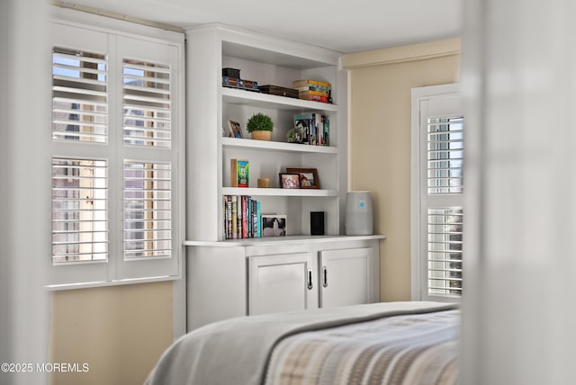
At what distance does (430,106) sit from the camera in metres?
5.15

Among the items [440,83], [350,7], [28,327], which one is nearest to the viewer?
[28,327]

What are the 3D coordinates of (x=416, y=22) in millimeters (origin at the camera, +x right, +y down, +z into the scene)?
(822, -1088, 4543)

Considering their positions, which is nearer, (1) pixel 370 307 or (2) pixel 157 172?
(1) pixel 370 307

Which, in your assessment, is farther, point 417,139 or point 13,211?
point 417,139

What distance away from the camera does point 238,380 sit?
2.58 meters

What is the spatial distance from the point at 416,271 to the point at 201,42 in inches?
88.5

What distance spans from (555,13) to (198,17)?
333 cm

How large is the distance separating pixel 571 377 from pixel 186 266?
3.57 meters

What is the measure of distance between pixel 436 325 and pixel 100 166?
2.24m

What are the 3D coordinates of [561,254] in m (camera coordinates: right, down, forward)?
(0.50, 0.11, 1.29)

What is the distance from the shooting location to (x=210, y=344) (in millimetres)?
2775

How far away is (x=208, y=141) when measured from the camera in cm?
454

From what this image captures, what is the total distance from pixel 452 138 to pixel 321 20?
1314 mm

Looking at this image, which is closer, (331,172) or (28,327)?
(28,327)

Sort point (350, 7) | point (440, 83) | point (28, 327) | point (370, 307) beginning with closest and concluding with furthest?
point (28, 327)
point (370, 307)
point (350, 7)
point (440, 83)

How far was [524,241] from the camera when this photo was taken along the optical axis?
1335 millimetres

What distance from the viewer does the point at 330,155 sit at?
5504mm

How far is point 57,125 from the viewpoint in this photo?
157 inches

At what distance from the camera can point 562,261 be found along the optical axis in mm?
1288

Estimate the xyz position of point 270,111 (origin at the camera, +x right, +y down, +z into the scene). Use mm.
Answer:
(-133, -608, 5352)

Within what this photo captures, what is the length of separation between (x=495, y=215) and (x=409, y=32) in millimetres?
3642

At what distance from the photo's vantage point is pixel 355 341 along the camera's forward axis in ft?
8.27
